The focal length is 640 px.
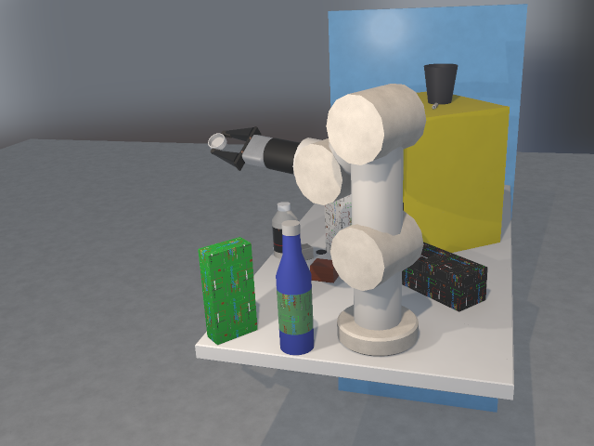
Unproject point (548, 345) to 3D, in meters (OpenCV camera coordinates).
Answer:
(1.023, 0.497, 2.610)

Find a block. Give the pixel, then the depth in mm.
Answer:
[323, 270], 1358 mm

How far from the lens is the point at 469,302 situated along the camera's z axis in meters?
1.227

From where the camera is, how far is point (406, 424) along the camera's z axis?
218.5cm

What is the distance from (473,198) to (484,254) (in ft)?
0.427

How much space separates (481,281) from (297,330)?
389 mm

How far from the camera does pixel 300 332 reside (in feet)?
3.564

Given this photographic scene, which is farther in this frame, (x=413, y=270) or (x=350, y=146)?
(x=413, y=270)

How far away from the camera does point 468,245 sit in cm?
149.4

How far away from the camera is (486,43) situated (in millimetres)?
1823

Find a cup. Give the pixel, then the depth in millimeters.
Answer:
[440,82], 1455 millimeters

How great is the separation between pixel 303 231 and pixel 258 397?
0.960 m

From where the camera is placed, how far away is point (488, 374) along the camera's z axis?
102.1 cm

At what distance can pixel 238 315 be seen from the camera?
1.154 meters

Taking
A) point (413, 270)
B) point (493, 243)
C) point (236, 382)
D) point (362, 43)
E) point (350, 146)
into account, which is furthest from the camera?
point (236, 382)

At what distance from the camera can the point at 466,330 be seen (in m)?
1.153

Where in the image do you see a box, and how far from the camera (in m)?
(228, 289), 1.126 m

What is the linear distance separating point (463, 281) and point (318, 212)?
65.6cm

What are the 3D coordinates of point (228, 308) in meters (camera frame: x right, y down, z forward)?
(-0.121, 0.151, 1.136)

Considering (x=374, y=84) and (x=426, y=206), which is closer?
(x=426, y=206)
